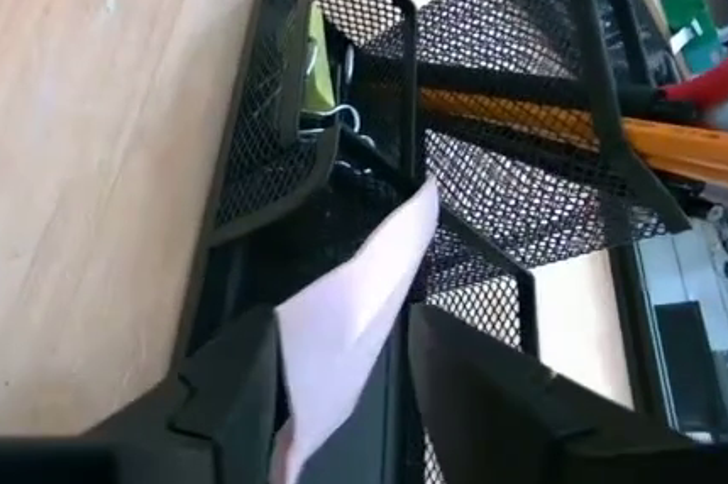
Question: Should you shift left or right to be lined up with the organizer seen at (456, 127)?
(A) left (B) right
Answer: (B)

Question: Still short of the organizer seen at (456, 127) after the jaws advance 6 in straight ahead?
(A) No (B) Yes
Answer: (A)

